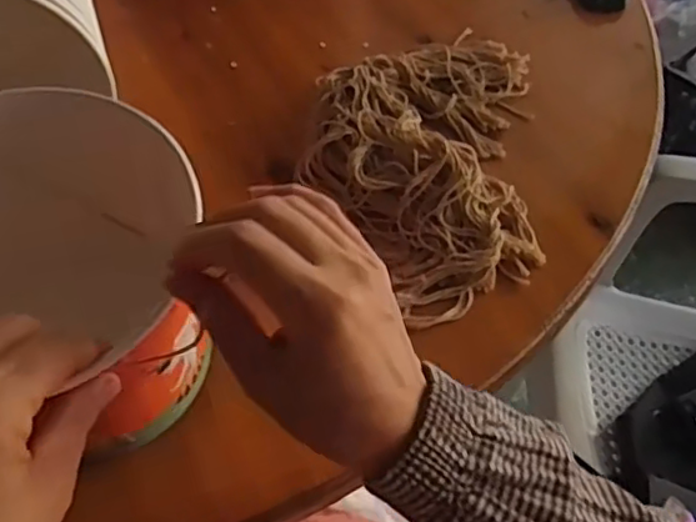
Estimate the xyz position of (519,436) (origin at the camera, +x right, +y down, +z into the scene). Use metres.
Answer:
(0.075, 0.077, 0.310)

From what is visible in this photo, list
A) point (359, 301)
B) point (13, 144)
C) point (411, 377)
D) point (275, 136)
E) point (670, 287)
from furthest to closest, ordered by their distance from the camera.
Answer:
point (670, 287) > point (275, 136) > point (13, 144) > point (411, 377) > point (359, 301)

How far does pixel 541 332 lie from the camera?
0.475m

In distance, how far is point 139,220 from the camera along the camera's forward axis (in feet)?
1.274

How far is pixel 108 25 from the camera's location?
25.83 inches

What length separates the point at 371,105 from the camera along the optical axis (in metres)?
0.570

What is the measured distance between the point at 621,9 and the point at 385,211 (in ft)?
1.318

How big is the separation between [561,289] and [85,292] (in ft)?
1.008

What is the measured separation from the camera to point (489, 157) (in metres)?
0.580

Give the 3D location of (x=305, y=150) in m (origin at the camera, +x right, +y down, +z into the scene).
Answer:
(-0.033, -0.087, 0.560)

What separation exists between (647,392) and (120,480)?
676 millimetres

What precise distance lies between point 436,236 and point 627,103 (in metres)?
0.268

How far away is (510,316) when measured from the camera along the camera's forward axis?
18.80 inches

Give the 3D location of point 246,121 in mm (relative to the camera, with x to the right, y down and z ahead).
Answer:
(-83, -115, 593)

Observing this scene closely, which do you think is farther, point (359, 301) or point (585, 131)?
point (585, 131)

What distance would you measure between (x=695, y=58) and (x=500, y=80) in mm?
1176

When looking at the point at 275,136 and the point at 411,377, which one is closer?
the point at 411,377

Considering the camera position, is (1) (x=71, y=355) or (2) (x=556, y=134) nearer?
(1) (x=71, y=355)

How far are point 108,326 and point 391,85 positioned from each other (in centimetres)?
32.7

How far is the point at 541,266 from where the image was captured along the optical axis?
50.2 cm

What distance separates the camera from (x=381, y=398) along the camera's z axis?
0.901 ft

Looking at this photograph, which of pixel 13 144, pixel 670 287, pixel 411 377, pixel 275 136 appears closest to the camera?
pixel 411 377

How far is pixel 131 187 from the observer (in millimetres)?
388
